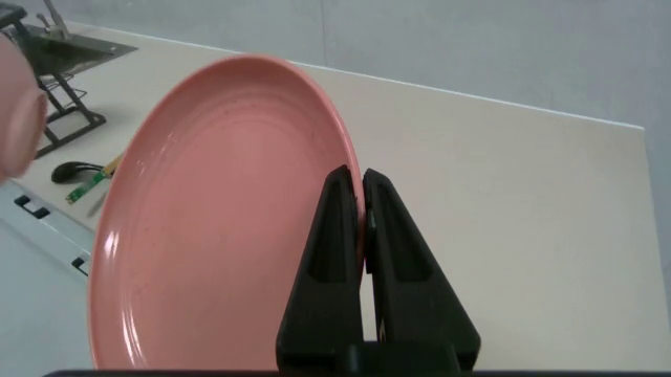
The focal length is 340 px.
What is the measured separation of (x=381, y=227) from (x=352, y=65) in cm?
75.8

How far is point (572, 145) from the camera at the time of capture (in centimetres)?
52.6

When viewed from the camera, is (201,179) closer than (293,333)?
No

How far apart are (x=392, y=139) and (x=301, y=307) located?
0.522 meters

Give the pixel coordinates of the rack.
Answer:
(63,89)

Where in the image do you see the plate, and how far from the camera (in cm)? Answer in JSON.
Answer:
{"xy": [210, 219], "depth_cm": 17.1}

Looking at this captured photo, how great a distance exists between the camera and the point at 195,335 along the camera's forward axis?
0.525 feet

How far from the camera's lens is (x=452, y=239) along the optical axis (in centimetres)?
40.8

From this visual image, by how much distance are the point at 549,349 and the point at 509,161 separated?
28.2 centimetres

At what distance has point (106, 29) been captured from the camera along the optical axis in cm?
118.0

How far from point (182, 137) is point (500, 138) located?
0.516 meters

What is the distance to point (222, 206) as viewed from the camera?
0.168m

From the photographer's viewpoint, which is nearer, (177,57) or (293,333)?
(293,333)

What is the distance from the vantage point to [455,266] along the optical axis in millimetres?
380

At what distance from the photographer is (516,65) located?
606mm

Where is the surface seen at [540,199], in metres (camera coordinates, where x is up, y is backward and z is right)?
(-0.011, -0.445, 0.278)

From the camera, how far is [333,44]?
0.778 m

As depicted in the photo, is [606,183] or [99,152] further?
[99,152]

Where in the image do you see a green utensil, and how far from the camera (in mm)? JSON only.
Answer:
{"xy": [94, 181], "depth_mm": 522}

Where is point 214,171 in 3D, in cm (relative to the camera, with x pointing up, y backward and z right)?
(1.0, -17.2, -5.8)
